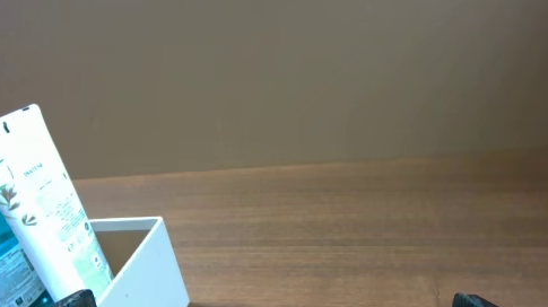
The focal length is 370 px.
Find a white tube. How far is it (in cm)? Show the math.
Position in the image: (9, 148)
Endpoints: (9, 224), (76, 195)
Apparent span = √((76 - 9)² + (224 - 195)²) = 73 px
Physical span ≈ 5.2 cm
Depth = focal length × physical span / apparent span = 370 × 5.2 / 73 = 26.4 cm
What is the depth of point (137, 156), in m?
0.67
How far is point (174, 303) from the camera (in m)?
0.34
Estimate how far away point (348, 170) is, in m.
0.59
